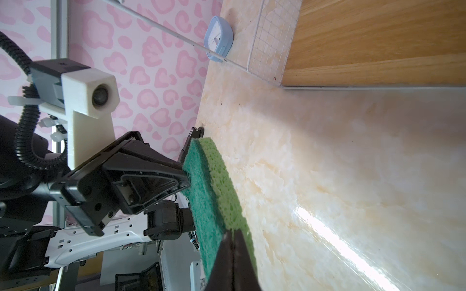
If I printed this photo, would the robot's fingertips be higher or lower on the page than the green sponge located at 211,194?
Lower
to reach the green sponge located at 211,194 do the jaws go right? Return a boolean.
False
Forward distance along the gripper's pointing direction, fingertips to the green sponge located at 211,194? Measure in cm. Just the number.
3.0
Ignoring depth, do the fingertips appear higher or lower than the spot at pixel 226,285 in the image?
Higher
